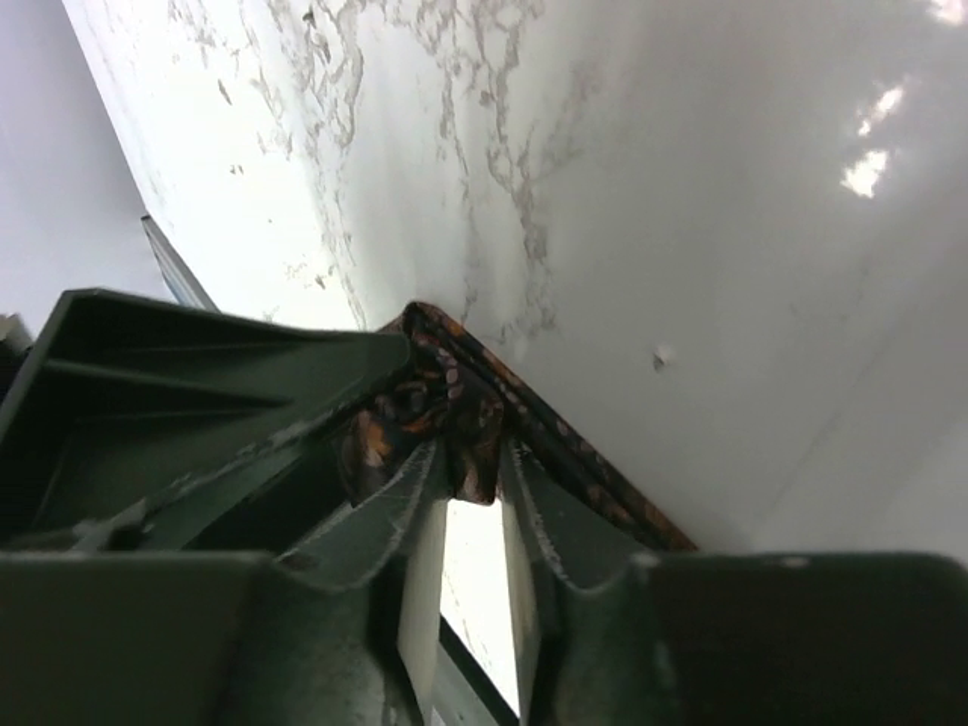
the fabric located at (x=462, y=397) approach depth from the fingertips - 0.7 centimeters
